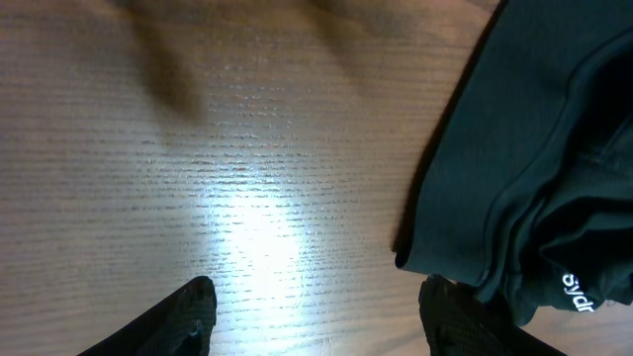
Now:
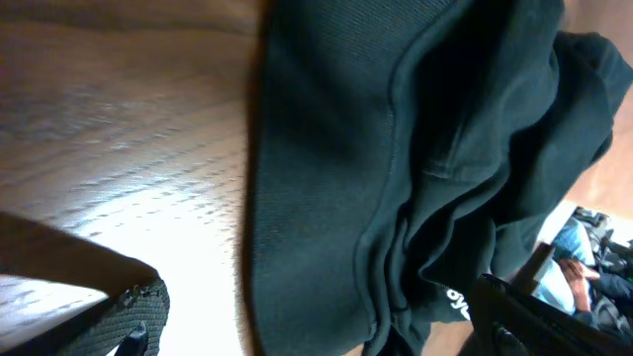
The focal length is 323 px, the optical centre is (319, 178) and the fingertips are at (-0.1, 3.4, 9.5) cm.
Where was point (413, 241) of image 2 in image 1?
[544, 223]
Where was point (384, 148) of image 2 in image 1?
[549, 122]
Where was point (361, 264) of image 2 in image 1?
[494, 217]
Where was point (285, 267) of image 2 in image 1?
[447, 178]
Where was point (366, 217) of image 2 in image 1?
[516, 170]
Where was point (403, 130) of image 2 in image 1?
[570, 114]
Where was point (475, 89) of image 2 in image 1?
out of view
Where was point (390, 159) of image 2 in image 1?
[551, 132]
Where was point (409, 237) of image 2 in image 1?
[542, 216]
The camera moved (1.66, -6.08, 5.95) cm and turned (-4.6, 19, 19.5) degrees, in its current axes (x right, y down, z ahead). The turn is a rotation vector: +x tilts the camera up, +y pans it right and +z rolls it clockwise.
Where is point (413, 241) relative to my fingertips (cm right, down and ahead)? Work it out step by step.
Same point in image 1: (544, 223)
Lens distortion: small
Without the rotation = (544, 223) rotated by (4.6, -19, -19.5) degrees = (410, 143)
Parallax in y = 143 - 241 = -98 px
Pixels from centre = 143 - 178 = -35 px
Depth = (focal length * move down - pixels from centre * move ahead) / parallax = (323 * (-6.08) - (-35) * 5.95) / (-98) = (-1963.84 - (-208.25)) / (-98) = -1755.59 / (-98) = 17.9 cm
Right of the camera = (x - centre x) * depth / focal length = (413 - 319) * 17.9 / 323 = 5.2 cm
Down from the camera = (y - centre y) * depth / focal length = (241 - 178) * 17.9 / 323 = 3.5 cm
Offset = (right, down, depth) - fingertips = (5.2, 3.5, 17.9) - (-0.1, 3.4, 9.5) = (5.3, 0.1, 8.4) cm
Would closing now pinch that exact spot? no
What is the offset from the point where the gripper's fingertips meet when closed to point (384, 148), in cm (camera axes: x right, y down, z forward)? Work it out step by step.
Same point in image 1: (549, 122)
Lens distortion: small
Without the rotation = (549, 122) rotated by (4.6, -19, -19.5) degrees = (389, 57)
Parallax in y = 57 - 148 = -91 px
Pixels from centre = 57 - 178 = -121 px
Depth = (focal length * move down - pixels from centre * move ahead) / parallax = (323 * (-6.08) - (-121) * 5.95) / (-91) = (-1963.84 - (-719.95)) / (-91) = -1243.89 / (-91) = 13.7 cm
Right of the camera = (x - centre x) * depth / focal length = (384 - 319) * 13.7 / 323 = 2.8 cm
Down from the camera = (y - centre y) * depth / focal length = (148 - 178) * 13.7 / 323 = -1.3 cm
Offset = (right, down, depth) - fingertips = (2.8, -1.3, 13.7) - (-0.1, 3.4, 9.5) = (2.9, -4.7, 4.2) cm
Would closing now pinch that exact spot? no
